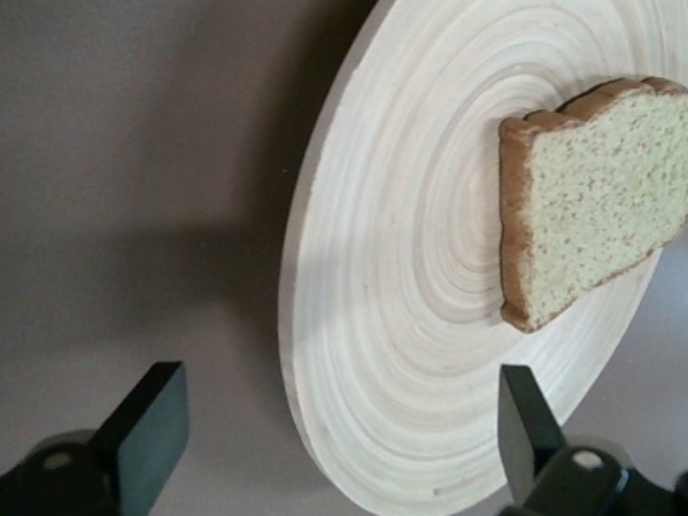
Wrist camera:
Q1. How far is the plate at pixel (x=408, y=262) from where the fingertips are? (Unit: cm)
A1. I'd put it at 11 cm.

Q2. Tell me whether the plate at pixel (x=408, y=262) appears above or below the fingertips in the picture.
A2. In the picture, the plate at pixel (x=408, y=262) is above the fingertips.

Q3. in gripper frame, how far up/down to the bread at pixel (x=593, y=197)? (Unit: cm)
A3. It's 3 cm up.

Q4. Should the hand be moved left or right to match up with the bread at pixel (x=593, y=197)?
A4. Right, judging by the image.

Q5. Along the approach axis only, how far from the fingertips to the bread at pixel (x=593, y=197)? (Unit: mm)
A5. Something like 171 mm.

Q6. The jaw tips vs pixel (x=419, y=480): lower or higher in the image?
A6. The jaw tips are higher in the image.

